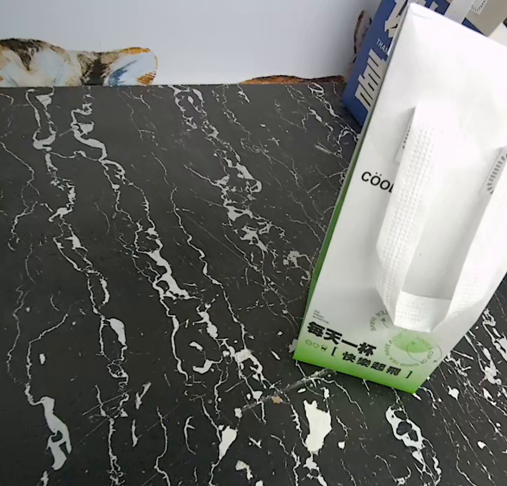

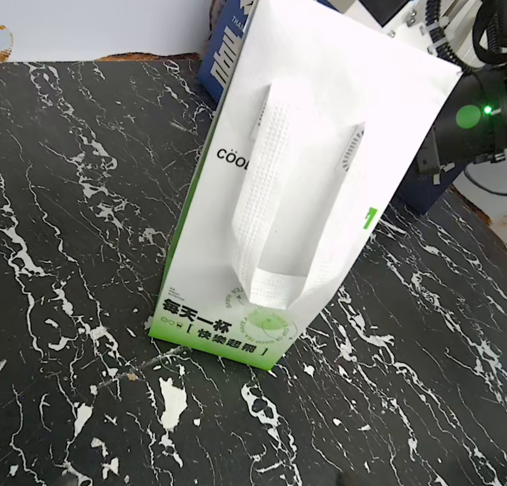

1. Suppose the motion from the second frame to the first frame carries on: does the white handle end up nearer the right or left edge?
right
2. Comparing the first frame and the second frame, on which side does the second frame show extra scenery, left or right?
right
